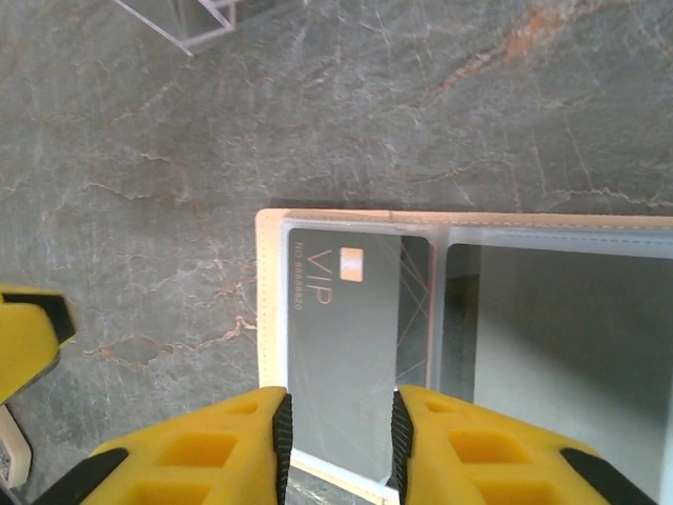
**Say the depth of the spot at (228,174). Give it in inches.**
7.0 inches.

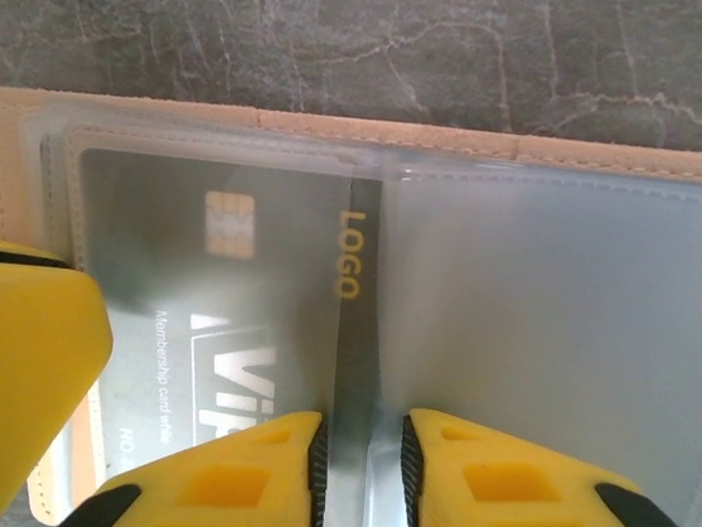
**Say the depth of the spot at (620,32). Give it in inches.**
2.6 inches.

